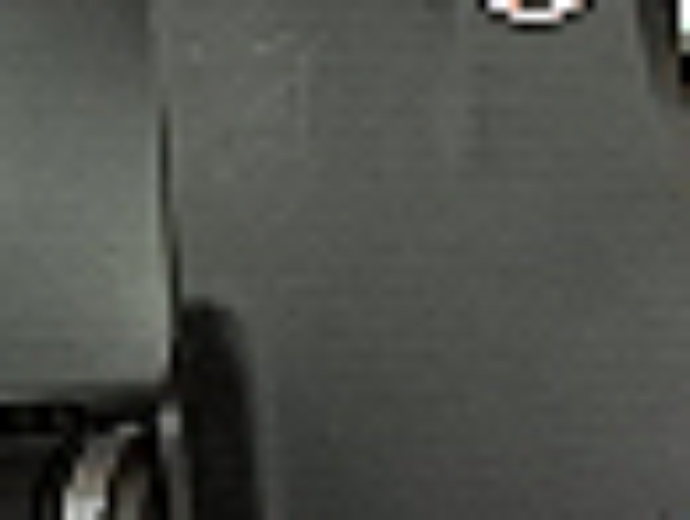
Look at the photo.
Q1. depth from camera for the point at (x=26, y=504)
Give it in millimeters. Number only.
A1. 341

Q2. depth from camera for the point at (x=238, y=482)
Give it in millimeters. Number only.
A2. 422

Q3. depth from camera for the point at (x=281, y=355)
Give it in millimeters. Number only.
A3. 426

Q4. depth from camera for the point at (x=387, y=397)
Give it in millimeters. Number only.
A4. 421

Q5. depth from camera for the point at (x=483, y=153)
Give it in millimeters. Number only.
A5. 422

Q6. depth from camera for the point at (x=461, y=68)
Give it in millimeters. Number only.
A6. 423

